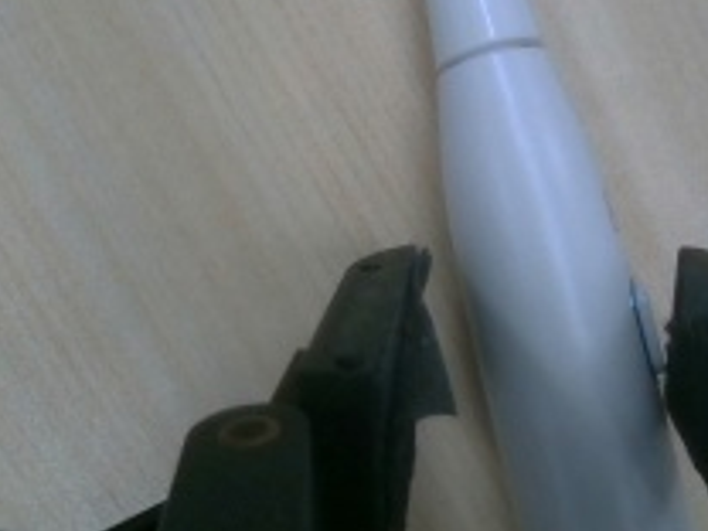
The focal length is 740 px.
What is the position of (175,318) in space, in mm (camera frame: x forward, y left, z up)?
(126, 28, -8)

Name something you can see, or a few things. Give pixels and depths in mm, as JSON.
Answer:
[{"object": "toothbrush", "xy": [532, 239], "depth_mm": 85}]

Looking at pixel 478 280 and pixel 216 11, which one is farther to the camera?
pixel 216 11

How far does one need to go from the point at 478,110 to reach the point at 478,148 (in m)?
0.012

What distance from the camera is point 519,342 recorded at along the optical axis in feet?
0.287

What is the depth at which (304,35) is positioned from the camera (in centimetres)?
12.2

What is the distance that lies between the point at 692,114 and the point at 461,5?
1.75 inches

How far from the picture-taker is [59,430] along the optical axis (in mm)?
128

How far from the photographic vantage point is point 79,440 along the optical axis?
0.419 ft

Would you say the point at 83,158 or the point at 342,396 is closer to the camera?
the point at 342,396

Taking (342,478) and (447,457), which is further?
(447,457)

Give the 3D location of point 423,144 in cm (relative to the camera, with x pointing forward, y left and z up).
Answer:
(12.1, -1.2, 2.0)

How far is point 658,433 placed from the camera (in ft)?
0.284

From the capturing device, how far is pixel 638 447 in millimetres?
85

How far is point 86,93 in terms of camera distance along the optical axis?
0.125m

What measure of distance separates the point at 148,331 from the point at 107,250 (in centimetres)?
1.5

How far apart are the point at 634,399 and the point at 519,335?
16mm

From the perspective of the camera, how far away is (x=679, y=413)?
85 millimetres
